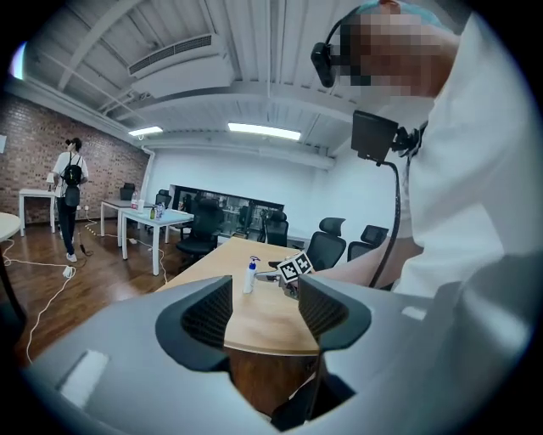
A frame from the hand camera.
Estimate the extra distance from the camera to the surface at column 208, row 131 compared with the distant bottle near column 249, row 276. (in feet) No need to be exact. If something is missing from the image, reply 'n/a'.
6

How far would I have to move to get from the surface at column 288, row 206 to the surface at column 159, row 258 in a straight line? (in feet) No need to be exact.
9

